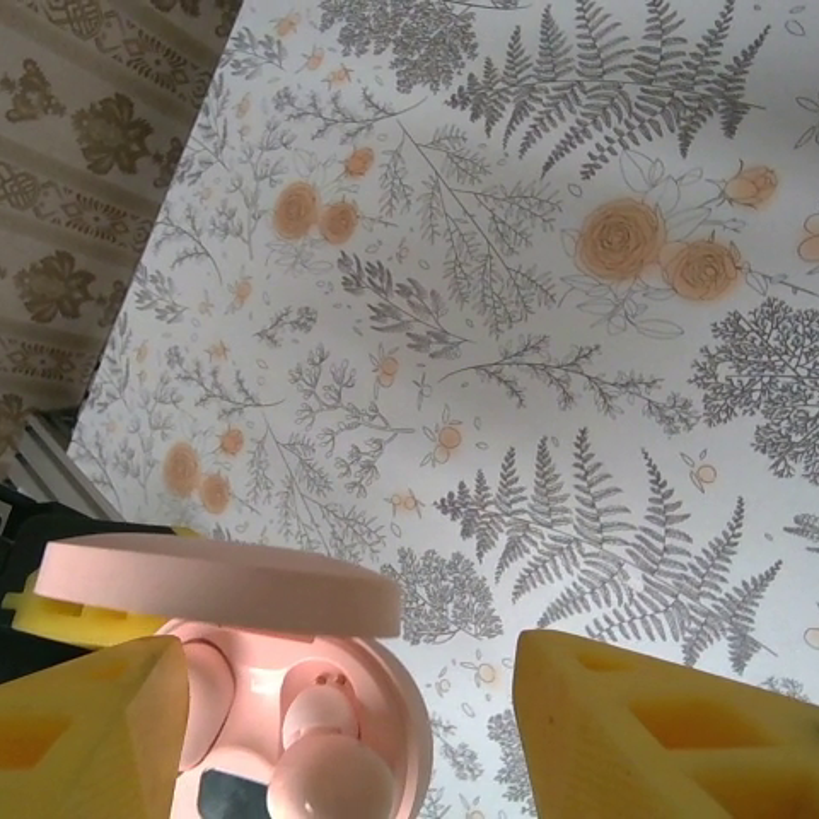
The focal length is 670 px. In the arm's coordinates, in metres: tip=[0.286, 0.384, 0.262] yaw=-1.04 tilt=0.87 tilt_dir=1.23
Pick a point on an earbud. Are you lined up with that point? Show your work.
Earbud: pixel (335, 777)
Going straight down, the gripper lands at: (690, 570)
Error right in the image ≈ -0.005 m
Error up in the image ≈ -0.016 m
Image right, in the arm's axes = (cos(yaw), sin(yaw)) = (cos(-1.04), sin(-1.04)) = (0.506, -0.862)
Image up, in the arm's axes = (-sin(yaw), cos(yaw)) = (0.862, 0.506)
Move = error right · image right + error up · image up = -0.005 · (0.506, -0.862) + (-0.016) · (0.862, 0.506) = (-0.016, -0.004) m
New position = tip + move = (0.286, 0.384) + (-0.016, -0.004) = (0.270, 0.380) m
Length of the move = √((-0.016)² + (-0.004)²) = 0.016 m
Lined up (within 0.02 m)? 0.016 < 0.02, so yes
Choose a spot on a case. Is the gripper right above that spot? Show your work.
Case: pixel (389, 717)
Going straight down, the gripper lands at: (690, 570)
Error right in the image ≈ -0.002 m
Error up in the image ≈ -0.010 m
Image right, in the arm's axes = (cos(yaw), sin(yaw)) = (cos(-1.04), sin(-1.04)) = (0.506, -0.862)
Image up, in the arm's axes = (-sin(yaw), cos(yaw)) = (0.862, 0.506)
Move = error right · image right + error up · image up = -0.002 · (0.506, -0.862) + (-0.010) · (0.862, 0.506) = (-0.010, -0.003) m
New position = tip + move = (0.286, 0.384) + (-0.010, -0.003) = (0.276, 0.381) m
Length of the move = √((-0.010)² + (-0.003)²) = 0.010 m
Lined up (within 0.02 m)? 0.010 < 0.02, so yes
